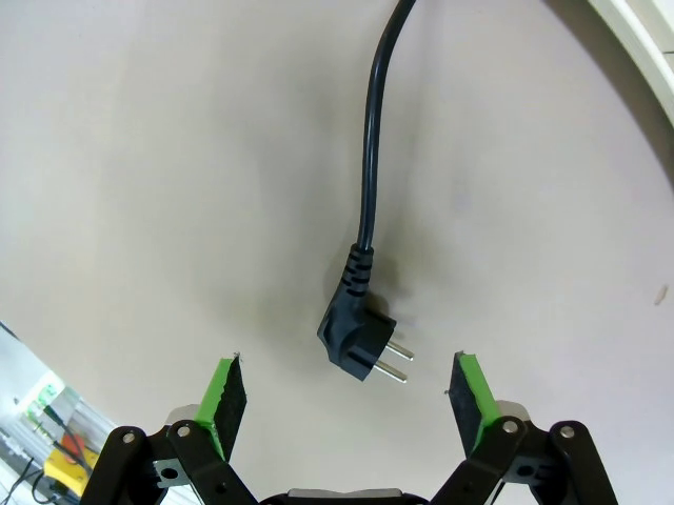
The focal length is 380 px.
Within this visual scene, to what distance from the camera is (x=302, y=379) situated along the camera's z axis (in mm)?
225

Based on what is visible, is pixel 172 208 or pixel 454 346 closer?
pixel 172 208

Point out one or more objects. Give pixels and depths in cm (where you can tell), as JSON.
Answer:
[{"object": "black angled plug", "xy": [358, 341], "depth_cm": 18.0}, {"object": "cable", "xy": [368, 147]}]

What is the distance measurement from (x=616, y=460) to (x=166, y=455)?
14.96 inches

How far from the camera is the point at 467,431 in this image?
11.1 cm

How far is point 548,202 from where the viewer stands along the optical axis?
0.596ft

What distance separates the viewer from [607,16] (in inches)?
4.31

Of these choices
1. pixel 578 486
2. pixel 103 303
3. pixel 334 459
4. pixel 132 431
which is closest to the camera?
pixel 578 486

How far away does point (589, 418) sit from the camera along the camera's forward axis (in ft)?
0.767

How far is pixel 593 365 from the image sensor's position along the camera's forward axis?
216mm

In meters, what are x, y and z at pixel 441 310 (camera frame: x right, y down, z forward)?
(0.058, 0.028, 0.206)

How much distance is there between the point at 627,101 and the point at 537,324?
0.476 feet

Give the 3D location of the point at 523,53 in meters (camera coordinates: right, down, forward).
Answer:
(0.094, -0.105, 0.156)

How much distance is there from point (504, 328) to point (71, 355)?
0.301 m

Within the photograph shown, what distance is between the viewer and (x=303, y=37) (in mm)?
161

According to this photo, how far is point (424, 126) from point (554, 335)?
15.0 cm

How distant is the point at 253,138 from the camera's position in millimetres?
178

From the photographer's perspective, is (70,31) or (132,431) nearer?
(132,431)
